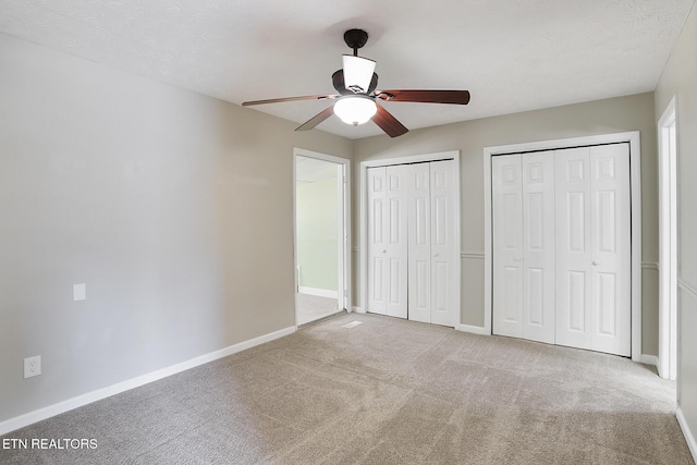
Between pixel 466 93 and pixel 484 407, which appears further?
pixel 484 407

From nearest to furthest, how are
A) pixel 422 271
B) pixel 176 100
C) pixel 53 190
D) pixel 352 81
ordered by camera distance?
pixel 352 81 < pixel 53 190 < pixel 176 100 < pixel 422 271

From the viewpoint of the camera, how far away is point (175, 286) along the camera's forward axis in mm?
3188

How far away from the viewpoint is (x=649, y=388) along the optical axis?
112 inches

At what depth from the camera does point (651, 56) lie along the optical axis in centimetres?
261

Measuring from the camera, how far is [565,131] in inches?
145

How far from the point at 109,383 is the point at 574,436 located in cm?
316

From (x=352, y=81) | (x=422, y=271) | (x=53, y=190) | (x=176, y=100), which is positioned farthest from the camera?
(x=422, y=271)

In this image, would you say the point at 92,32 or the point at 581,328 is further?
the point at 581,328

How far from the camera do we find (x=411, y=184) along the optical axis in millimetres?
4773

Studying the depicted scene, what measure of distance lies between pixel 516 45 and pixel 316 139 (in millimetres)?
2631

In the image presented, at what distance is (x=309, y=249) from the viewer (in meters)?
7.03

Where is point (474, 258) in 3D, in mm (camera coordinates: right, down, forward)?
(1441, 300, 4266)

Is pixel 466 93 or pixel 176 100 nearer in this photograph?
pixel 466 93

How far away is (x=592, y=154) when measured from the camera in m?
3.60

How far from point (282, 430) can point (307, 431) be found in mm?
157

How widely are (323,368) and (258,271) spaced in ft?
4.13

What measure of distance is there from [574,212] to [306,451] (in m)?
3.28

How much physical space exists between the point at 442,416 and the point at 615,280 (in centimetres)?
233

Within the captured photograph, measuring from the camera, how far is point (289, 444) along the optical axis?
215cm

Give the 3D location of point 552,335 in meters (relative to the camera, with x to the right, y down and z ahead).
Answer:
(2.12, 1.07, 3.86)

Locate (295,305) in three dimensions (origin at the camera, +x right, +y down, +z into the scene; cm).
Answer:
(-62, 85, 434)

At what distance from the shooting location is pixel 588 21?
2.18 meters
